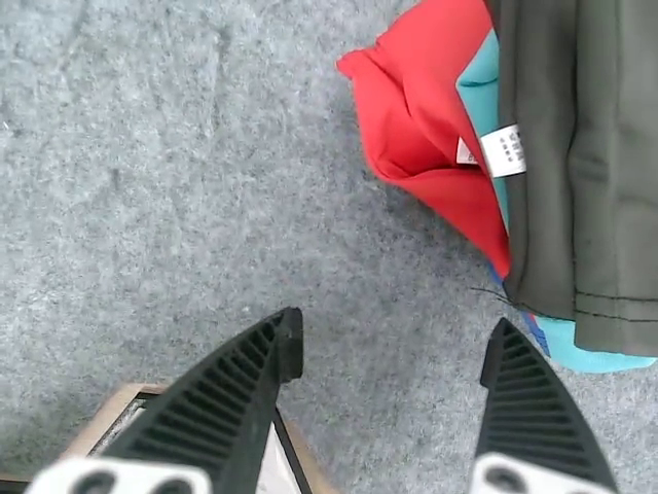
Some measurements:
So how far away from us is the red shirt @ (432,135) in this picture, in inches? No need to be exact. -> 8 in
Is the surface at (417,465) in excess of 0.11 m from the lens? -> yes
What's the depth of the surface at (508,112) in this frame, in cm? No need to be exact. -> 15 cm
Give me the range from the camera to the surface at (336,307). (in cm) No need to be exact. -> 23 cm
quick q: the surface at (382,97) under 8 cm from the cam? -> no
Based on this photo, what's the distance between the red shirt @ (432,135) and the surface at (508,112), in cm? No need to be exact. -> 4 cm
